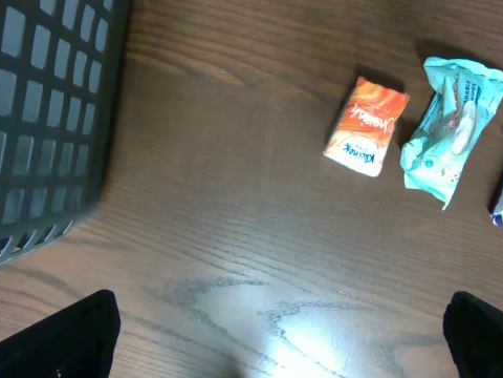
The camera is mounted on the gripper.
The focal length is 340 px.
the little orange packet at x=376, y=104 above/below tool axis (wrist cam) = 11 mm up
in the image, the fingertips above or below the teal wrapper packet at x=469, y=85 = Below
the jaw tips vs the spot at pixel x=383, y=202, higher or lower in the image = Lower
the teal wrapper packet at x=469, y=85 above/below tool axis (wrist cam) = 28 mm up
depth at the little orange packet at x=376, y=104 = 283 mm
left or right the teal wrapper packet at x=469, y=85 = Right
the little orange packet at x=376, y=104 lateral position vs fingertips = 80 mm right
